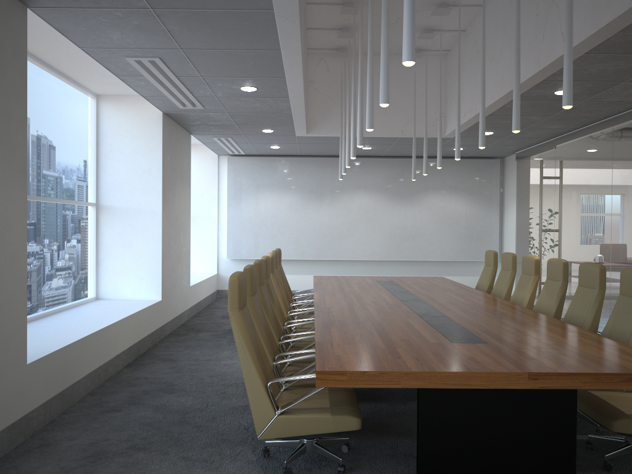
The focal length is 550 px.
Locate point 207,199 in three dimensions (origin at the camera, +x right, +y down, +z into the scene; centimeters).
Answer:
(-265, -93, 1340)

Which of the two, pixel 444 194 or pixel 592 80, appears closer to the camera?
pixel 592 80

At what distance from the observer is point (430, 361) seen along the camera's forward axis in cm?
348

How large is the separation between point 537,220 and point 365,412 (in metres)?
7.64

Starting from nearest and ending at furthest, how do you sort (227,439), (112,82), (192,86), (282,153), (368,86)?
1. (227,439)
2. (368,86)
3. (192,86)
4. (112,82)
5. (282,153)

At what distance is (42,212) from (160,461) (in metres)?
4.08

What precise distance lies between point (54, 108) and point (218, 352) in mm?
3880

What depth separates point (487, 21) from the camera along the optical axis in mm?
7833

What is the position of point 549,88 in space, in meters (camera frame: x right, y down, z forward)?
(2.91, -1.85, 6.81)

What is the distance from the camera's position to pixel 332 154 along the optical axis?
13088 mm

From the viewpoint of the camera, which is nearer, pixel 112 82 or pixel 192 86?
pixel 192 86

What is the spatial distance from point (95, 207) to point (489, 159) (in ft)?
30.5

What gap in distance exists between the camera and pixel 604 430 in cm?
477

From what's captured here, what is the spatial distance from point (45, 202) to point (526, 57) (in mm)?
6105

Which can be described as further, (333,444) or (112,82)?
(112,82)

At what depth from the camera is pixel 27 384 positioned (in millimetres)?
4484

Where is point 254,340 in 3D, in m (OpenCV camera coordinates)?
(-0.46, 0.78, 4.11)

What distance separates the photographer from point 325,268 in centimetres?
1349

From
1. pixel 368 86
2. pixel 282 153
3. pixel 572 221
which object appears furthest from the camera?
pixel 282 153

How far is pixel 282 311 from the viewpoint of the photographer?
22.0 ft

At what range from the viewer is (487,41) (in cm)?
780

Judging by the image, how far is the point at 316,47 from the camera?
387 inches

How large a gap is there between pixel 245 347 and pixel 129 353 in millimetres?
3721
